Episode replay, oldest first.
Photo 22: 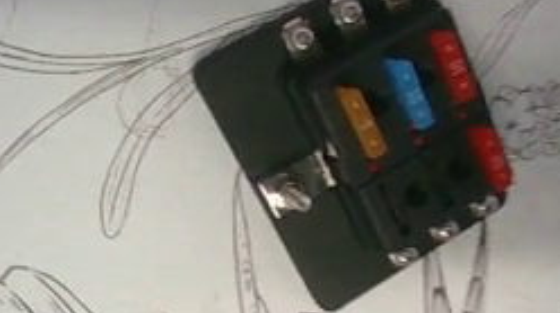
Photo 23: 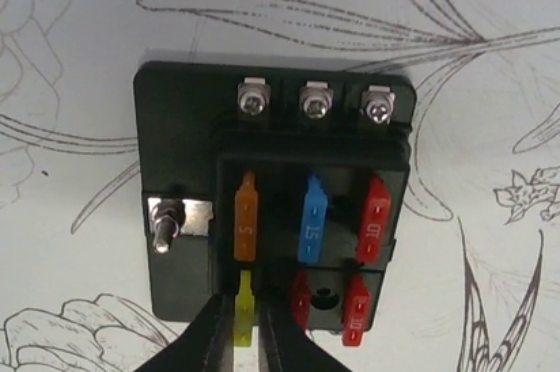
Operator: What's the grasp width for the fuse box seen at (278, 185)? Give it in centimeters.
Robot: 7.0 cm
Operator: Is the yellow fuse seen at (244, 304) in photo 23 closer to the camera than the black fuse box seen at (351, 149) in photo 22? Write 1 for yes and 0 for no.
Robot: 1
